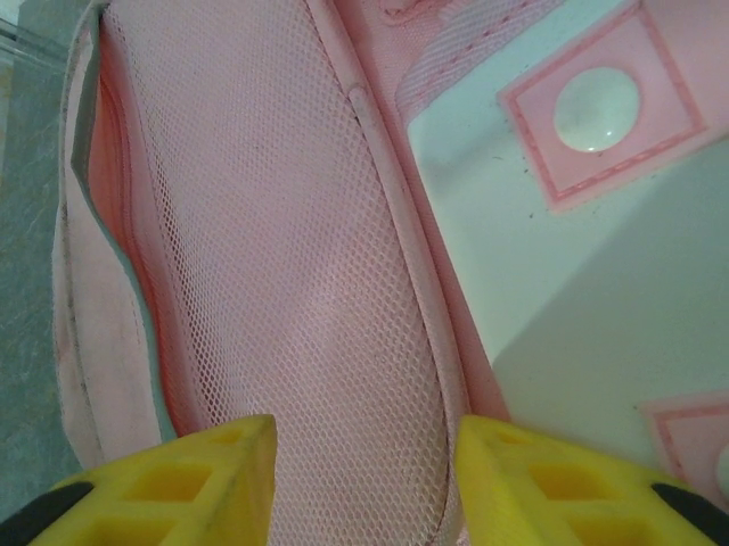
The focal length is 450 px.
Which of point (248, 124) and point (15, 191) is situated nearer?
point (248, 124)

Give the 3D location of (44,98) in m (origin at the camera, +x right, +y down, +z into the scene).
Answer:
(-0.334, -0.176, 0.454)

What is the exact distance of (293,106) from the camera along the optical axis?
119mm

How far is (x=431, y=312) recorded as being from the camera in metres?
0.096

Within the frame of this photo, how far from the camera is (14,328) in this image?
0.440 metres

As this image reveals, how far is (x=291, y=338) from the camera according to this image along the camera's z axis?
119 mm

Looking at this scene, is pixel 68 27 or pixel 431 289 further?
pixel 68 27

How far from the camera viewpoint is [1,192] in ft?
1.629

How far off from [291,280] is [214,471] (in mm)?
60

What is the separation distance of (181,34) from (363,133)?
8.9cm

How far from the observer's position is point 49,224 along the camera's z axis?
1.369 ft

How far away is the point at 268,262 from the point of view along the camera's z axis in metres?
0.124

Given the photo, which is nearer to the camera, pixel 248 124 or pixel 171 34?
pixel 248 124

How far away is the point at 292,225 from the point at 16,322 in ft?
1.521

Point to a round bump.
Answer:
[595,108]

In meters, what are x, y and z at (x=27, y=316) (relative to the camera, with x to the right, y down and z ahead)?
(-0.330, 0.046, 0.426)

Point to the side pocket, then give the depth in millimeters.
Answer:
(309,286), 115 millimeters

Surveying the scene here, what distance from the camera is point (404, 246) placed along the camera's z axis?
99 mm

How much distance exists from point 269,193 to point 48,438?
0.392 meters
